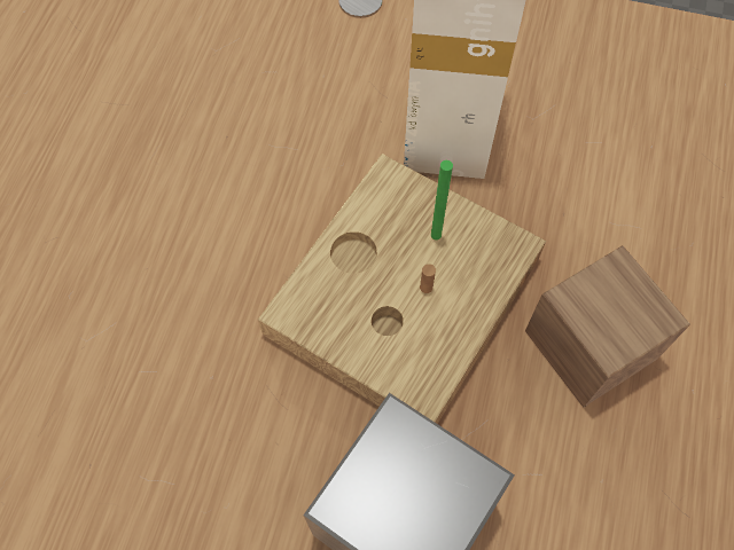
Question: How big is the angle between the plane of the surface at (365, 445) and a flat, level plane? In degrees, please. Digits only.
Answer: 1

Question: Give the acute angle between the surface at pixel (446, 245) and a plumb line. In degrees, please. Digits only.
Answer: 90

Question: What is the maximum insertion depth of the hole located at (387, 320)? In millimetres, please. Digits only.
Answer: 10

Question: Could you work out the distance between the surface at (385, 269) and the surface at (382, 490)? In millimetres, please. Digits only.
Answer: 103

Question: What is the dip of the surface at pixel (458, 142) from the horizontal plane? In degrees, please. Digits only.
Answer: 90

